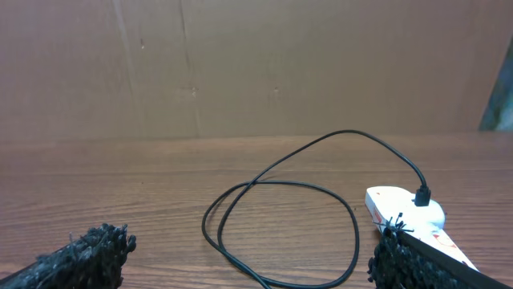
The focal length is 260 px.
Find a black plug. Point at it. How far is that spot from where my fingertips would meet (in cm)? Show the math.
Where the fingertips would meet: at (253, 238), depth ≈ 9.5 cm
Black plug: at (422, 196), depth ≈ 28.7 cm
Forward = object depth - fingertip depth = 28.7 - 9.5 = 19.2 cm
Right of the fingertips ≈ 18.8 cm
Down from the fingertips ≈ 2.4 cm
Total distance = √(forward² + right² + down²) = √(19.2² + 18.8² + 2.4²) = 27.0 cm
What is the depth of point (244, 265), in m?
0.30
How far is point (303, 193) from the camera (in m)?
0.42
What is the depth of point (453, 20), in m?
0.51
